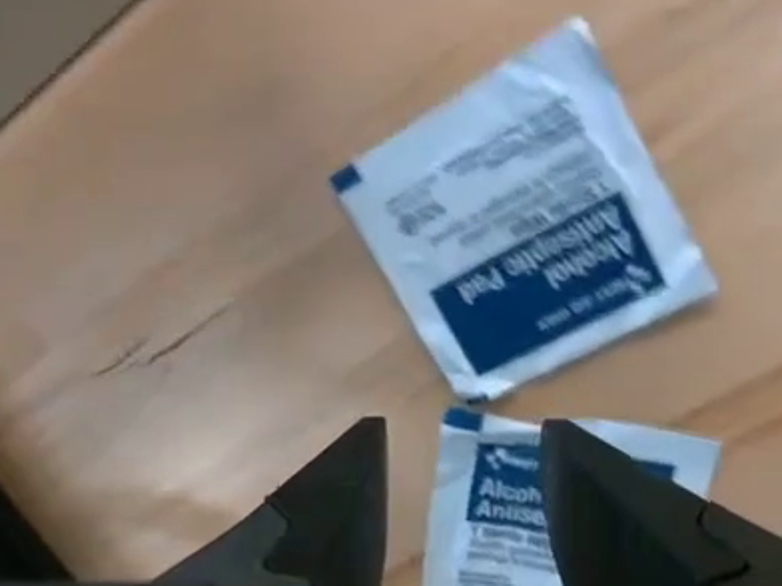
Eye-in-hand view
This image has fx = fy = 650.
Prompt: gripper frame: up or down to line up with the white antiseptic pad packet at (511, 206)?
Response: It's up.

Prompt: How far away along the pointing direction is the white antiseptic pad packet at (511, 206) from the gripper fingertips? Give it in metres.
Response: About 0.014 metres, forward only.

